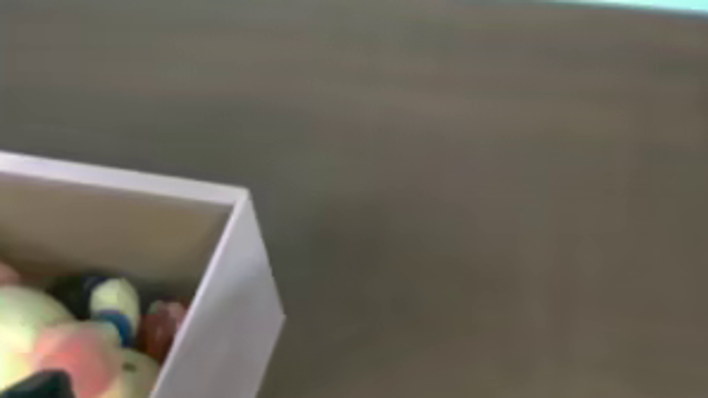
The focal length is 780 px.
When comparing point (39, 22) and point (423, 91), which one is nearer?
point (423, 91)

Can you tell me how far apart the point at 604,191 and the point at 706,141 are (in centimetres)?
8.3

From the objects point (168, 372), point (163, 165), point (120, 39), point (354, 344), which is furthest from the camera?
point (120, 39)

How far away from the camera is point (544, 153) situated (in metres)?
0.473

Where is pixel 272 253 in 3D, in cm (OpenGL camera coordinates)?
(-4.3, -3.0, -44.5)

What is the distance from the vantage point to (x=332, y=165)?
483 mm

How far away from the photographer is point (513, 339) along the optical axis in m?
0.396

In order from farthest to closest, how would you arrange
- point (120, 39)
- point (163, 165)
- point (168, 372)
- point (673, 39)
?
point (120, 39)
point (673, 39)
point (163, 165)
point (168, 372)

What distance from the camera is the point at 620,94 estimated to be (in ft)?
1.645

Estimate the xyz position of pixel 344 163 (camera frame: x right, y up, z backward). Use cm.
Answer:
(-0.4, 2.3, -48.4)

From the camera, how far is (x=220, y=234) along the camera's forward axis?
362 mm

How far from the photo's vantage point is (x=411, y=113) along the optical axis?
50.7 centimetres

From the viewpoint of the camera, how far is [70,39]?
586 mm

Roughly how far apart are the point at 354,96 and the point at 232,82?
0.281 ft

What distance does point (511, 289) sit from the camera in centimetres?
41.5

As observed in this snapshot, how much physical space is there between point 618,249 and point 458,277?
0.303 feet

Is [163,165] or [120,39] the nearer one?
[163,165]

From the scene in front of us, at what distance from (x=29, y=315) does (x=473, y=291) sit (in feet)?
0.688

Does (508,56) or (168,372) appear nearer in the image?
(168,372)

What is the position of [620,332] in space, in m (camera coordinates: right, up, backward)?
(0.138, -0.069, -0.392)

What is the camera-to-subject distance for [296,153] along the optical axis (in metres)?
0.492

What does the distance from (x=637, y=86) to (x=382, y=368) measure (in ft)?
0.860

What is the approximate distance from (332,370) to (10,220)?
0.172m
